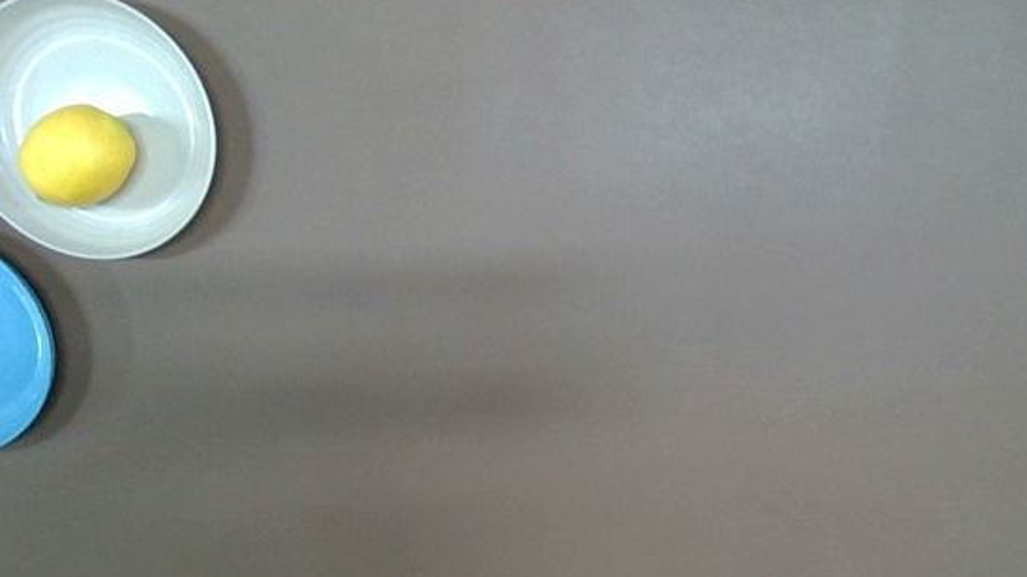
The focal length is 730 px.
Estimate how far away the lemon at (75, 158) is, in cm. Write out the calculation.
Real size ≈ 7.8 cm
Edge pixels: (53, 204), (99, 110)
Apparent size = √((99 − 53)² + (204 − 110)²) = 105 px
Depth = focal length × real size ÷ apparent size = 730 × 7.8 ÷ 105 = 54.2 cm
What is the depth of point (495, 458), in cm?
63.0
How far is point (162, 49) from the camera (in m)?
0.55
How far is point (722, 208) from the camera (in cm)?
58.2
